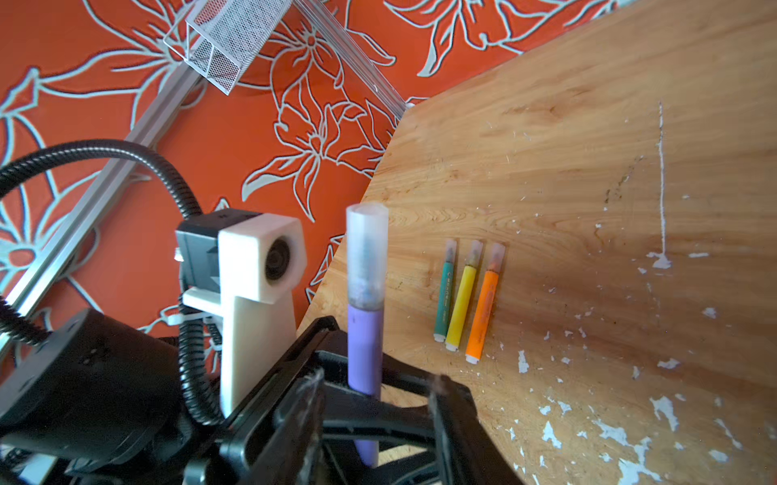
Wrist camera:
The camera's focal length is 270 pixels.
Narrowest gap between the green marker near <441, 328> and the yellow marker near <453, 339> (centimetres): 1.0 cm
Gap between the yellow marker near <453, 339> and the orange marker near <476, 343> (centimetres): 1.9 cm
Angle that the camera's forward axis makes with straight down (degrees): 56 degrees
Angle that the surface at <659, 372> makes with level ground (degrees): 0 degrees
